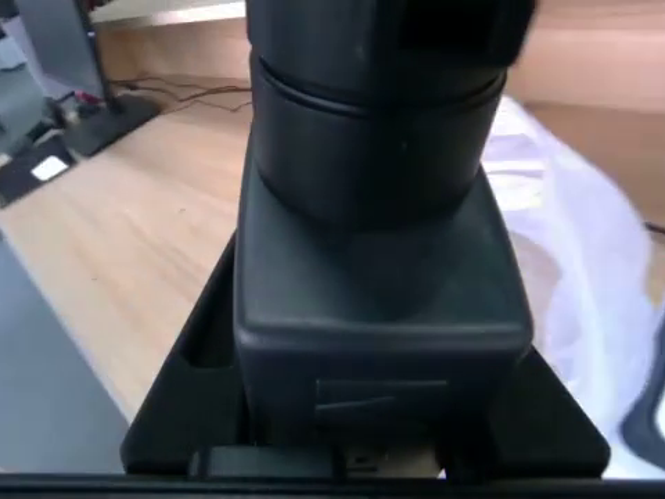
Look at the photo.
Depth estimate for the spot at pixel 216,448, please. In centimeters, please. around 6.2 centimeters
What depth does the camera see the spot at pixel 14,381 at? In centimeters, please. around 178.4 centimeters
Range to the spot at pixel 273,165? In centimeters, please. around 6.6 centimeters
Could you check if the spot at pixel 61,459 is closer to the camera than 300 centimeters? yep
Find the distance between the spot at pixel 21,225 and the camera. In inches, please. around 29.3 inches
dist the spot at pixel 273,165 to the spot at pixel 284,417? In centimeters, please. around 3.9 centimeters
